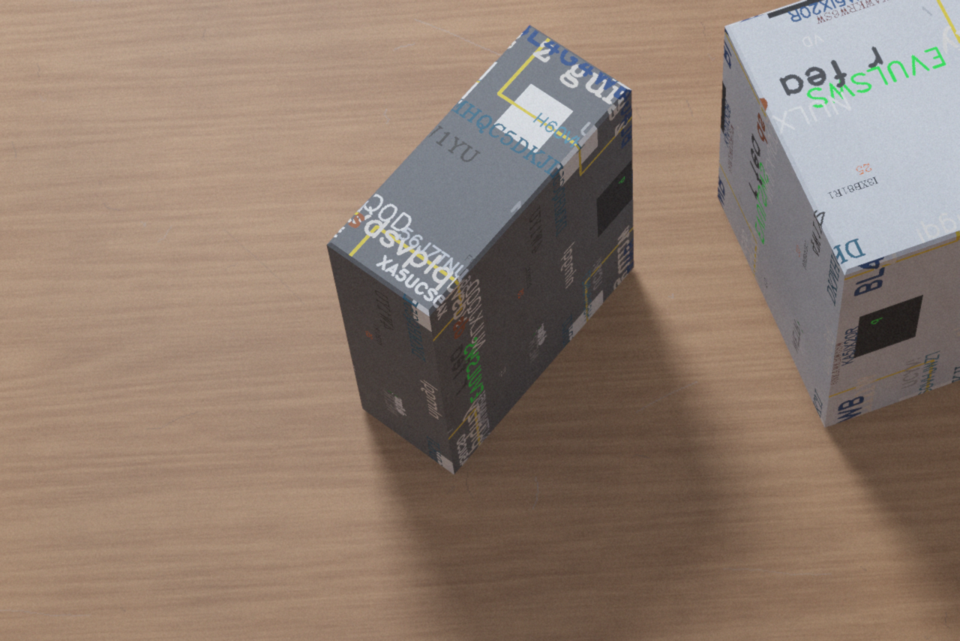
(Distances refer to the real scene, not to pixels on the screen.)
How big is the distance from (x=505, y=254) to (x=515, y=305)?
0.086ft

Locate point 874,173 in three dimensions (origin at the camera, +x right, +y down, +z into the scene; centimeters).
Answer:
(8.5, -3.2, 58.9)

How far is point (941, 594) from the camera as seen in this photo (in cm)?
62.6

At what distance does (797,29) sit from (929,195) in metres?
0.051

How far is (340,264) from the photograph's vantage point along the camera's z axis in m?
0.587

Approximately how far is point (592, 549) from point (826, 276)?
9.0cm

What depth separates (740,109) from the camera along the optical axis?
2.038 feet

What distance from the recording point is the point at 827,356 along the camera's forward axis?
0.619m

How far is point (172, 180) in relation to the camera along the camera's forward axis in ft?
2.262

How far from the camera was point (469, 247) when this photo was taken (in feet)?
1.903

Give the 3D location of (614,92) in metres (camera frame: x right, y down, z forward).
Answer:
(0.030, -0.050, 0.596)

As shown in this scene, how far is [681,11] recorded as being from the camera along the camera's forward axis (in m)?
0.704

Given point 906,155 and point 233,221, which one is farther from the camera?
point 233,221

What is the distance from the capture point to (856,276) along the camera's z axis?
581 mm

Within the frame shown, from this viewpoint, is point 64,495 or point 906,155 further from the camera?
point 64,495

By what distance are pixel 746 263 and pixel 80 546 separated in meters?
0.176

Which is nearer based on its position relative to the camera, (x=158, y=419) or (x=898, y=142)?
(x=898, y=142)

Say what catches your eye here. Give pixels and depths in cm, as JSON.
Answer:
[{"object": "box", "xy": [488, 248], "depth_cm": 58.0}]
